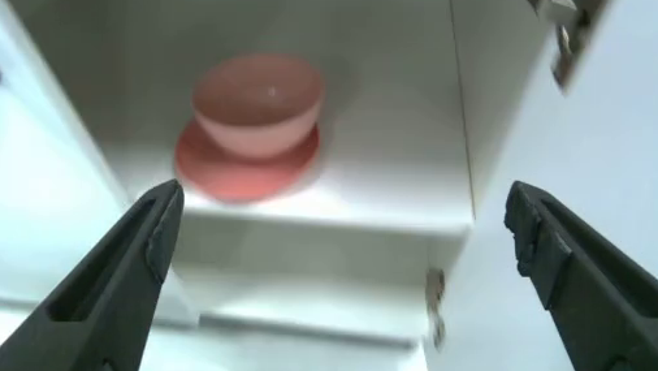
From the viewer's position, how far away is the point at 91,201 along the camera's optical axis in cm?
43.5

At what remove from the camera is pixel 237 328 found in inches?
29.88

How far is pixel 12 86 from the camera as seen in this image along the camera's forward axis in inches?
12.49

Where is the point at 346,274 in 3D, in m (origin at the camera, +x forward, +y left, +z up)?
(0.675, -0.027, -0.143)

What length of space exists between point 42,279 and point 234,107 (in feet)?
1.422

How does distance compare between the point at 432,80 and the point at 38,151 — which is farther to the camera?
the point at 432,80

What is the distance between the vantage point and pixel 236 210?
443 millimetres

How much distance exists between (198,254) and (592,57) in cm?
62.8

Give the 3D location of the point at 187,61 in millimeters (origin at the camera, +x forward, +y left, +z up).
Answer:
(589, 197, 171)

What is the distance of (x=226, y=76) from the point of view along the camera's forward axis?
0.483m

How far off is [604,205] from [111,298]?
231 millimetres

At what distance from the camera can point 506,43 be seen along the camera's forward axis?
36.4cm

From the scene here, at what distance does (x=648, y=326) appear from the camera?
72 millimetres

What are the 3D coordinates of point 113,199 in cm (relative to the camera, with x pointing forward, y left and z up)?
(43.1, 22.4, -1.5)

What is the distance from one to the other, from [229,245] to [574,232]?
659 mm

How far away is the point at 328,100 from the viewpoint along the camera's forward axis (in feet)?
1.731

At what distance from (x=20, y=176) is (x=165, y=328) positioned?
0.445m

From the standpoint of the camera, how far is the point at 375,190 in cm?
44.6

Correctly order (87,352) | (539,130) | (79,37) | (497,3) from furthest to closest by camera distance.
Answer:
(79,37) > (497,3) > (539,130) > (87,352)

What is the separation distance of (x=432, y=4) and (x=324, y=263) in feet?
1.406

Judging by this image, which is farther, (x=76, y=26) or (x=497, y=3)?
(x=76, y=26)

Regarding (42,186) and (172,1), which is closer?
(42,186)

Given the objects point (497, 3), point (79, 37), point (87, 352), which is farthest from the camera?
point (79, 37)
